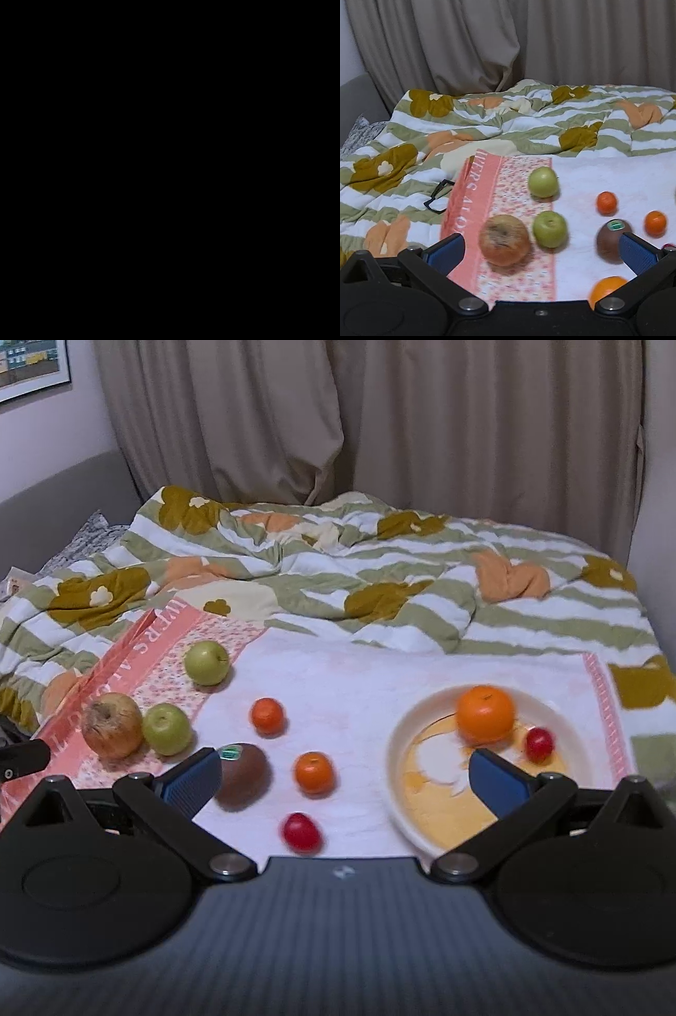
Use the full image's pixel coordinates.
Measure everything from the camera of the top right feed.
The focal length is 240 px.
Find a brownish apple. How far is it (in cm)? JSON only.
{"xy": [504, 239], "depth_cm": 30.3}
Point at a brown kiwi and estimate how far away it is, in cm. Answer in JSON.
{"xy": [609, 239], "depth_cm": 30.9}
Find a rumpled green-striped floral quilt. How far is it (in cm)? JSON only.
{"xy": [540, 124], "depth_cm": 99.0}
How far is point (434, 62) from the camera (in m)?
1.25
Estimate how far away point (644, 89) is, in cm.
126.5
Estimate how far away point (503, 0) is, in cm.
103.7
